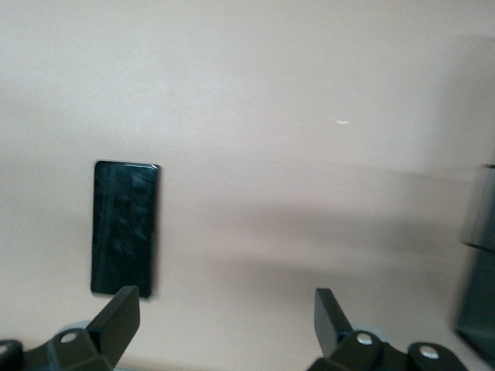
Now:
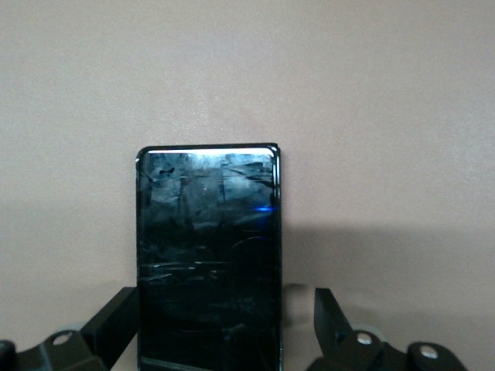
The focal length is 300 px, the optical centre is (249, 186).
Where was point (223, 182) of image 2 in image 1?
[131, 180]
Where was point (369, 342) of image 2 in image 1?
on the gripper
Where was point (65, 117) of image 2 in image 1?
[61, 140]
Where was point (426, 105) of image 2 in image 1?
[228, 150]
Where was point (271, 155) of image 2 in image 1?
[152, 169]
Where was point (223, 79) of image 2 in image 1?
[136, 129]
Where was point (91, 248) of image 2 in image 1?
[72, 202]
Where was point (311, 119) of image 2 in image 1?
[175, 152]
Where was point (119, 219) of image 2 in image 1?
[86, 190]
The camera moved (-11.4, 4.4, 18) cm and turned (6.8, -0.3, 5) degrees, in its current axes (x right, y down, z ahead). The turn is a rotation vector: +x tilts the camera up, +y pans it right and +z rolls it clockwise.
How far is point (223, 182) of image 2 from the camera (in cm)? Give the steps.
In image 1: (131, 180)
Lens distortion: small
Corrected for the turn = (131, 180) rotated by (-6.8, 0.3, -5) degrees = (134, 226)
Disparity in x = 134 - 223 = -89 px
Pixels from centre = 134 - 249 = -115 px
Depth = (focal length · move right - pixels from centre · move ahead) / disparity = (300 · (-11.4) - (-115) · 18) / (-89) = (-3420 - (-2070)) / (-89) = -1350 / (-89) = 15.2 cm
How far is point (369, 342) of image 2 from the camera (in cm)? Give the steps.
In image 1: it moves with the camera, so can't triangulate
Depth by eye ≈ 10.2 cm
